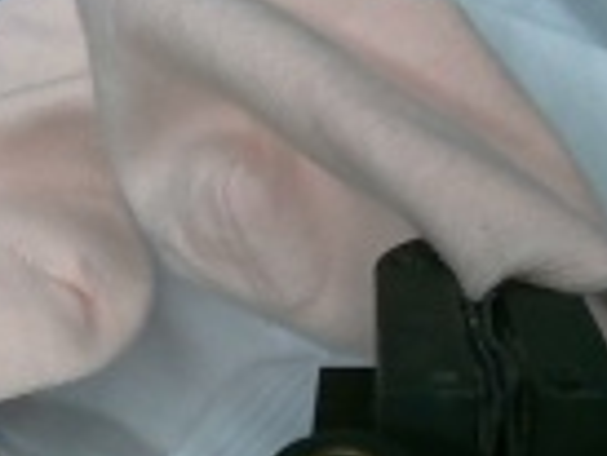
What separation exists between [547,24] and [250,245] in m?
0.12

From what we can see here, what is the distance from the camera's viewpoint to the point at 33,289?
197 millimetres

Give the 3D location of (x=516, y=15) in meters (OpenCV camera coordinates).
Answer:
(0.050, -0.050, 0.225)

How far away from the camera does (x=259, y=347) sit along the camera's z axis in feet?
0.74

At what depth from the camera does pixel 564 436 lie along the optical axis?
0.07 meters

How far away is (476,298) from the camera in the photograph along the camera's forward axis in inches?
3.88

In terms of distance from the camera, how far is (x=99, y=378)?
0.23m

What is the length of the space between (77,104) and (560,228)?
0.14 m

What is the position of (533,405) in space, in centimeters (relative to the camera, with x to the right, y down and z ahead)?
(1.9, 1.4, 7.6)

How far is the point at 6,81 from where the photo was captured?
22.8cm

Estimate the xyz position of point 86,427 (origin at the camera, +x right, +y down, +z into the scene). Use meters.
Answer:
(-0.050, 0.047, 0.227)

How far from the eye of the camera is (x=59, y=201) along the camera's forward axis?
0.21 m

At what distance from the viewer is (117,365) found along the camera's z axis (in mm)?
232

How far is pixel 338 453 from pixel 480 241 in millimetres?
34

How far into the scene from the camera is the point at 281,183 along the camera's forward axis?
14.3 centimetres
